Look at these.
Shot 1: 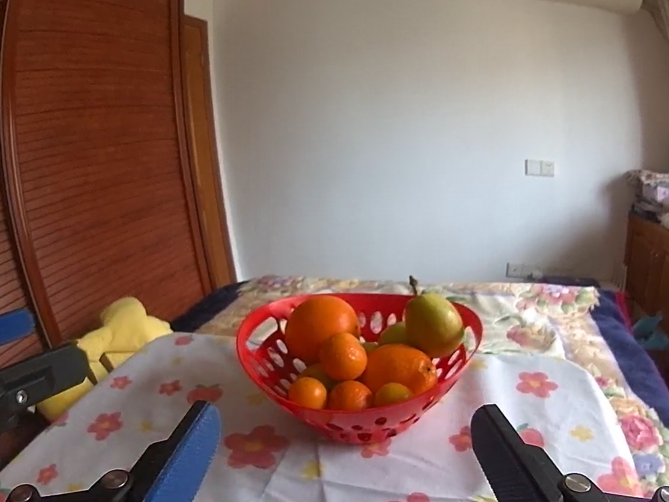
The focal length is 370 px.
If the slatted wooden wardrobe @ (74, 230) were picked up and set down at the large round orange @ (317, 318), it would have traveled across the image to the right.
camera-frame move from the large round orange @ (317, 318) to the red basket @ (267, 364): 0.056 meters left, 0.050 meters down and 0.011 meters forward
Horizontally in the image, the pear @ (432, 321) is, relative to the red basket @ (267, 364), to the right.
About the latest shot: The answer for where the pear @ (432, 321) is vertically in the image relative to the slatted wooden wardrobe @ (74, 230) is down.
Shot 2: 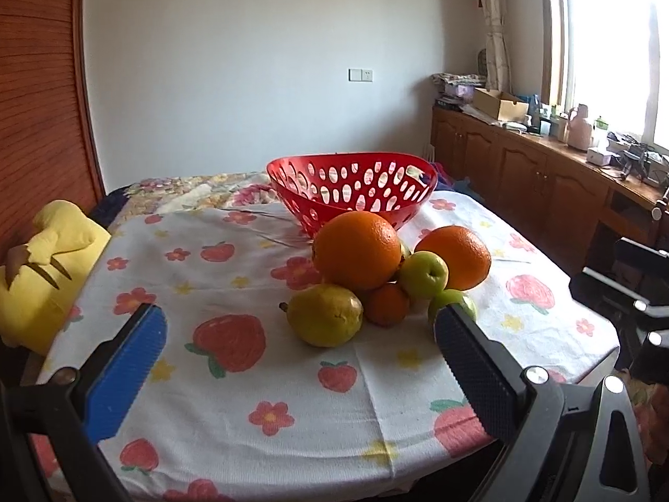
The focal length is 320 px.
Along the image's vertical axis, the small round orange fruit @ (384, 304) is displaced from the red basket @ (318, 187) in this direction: down.
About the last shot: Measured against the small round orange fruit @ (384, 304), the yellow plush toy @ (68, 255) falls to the left in the image.
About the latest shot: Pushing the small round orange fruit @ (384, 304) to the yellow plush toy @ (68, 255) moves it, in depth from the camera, farther
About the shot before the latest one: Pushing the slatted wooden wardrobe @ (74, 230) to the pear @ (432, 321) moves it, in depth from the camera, closer
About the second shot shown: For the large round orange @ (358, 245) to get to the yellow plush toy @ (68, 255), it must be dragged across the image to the left.
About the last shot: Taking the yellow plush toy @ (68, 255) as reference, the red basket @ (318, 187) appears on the right side in the photo.
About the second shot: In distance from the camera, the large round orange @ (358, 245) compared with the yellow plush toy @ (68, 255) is closer.
